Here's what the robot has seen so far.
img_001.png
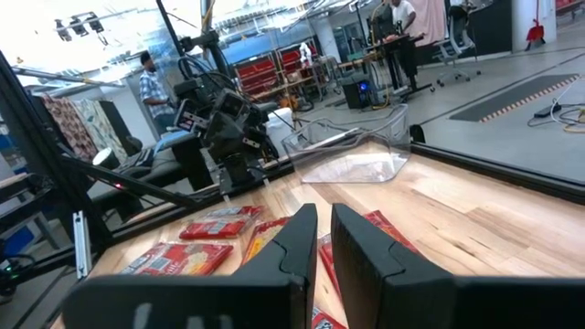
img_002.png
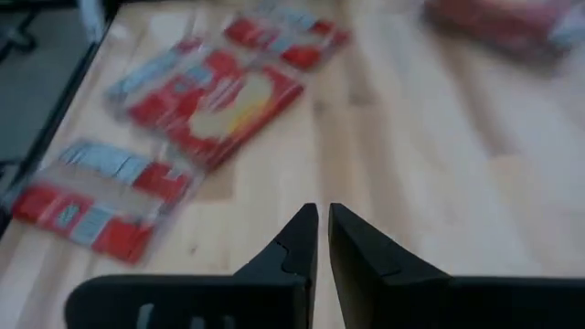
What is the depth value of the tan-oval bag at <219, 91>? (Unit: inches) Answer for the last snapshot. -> Around 14.4 in.
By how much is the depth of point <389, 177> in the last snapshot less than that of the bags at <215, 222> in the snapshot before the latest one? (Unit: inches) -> 11.9 in.
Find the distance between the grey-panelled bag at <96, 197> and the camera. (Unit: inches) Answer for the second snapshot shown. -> Around 12.0 in.
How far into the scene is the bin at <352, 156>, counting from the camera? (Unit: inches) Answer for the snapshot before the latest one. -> Around 23.8 in.
